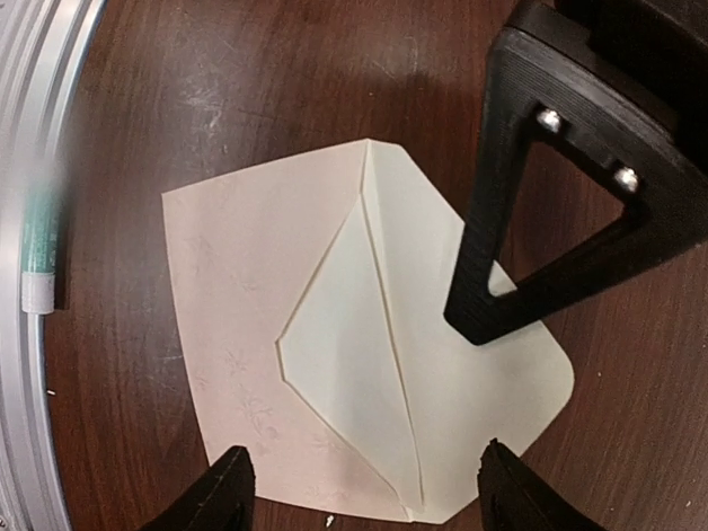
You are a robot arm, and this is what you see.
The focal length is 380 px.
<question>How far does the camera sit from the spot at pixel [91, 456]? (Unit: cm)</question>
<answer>17.6 cm</answer>
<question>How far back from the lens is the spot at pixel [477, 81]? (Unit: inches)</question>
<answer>7.2 in</answer>
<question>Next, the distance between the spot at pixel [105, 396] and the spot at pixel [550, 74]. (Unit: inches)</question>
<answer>9.4 in</answer>
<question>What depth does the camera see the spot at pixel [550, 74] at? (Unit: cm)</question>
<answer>6.4 cm</answer>
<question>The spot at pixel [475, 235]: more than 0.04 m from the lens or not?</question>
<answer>yes</answer>
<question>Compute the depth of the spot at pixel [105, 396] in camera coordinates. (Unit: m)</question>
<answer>0.176 m</answer>
